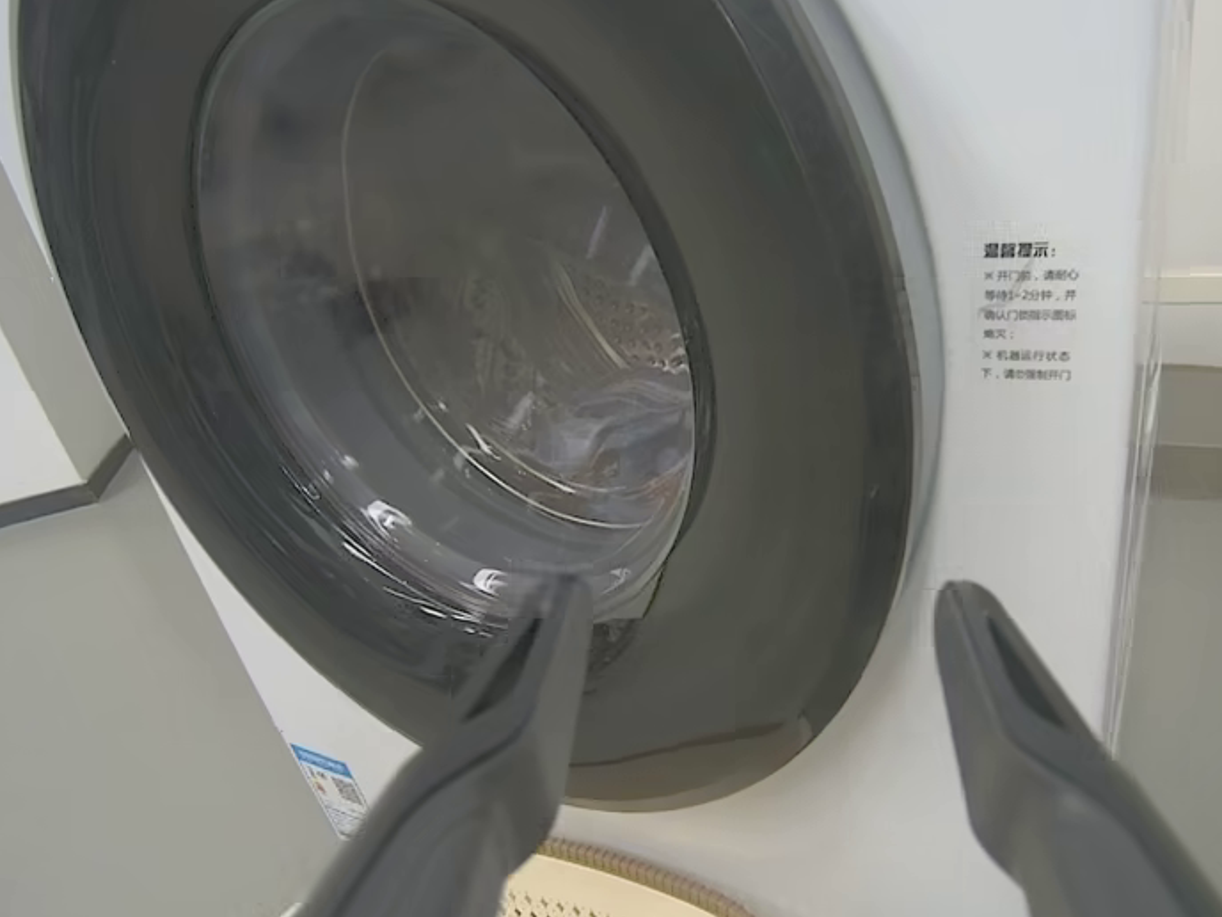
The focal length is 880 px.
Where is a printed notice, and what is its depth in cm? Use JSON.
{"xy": [1031, 287], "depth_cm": 27.5}
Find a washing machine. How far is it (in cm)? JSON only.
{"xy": [604, 41], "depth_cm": 25.1}
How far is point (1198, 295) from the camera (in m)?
1.01
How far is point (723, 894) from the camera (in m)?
0.49
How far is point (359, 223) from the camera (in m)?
0.43
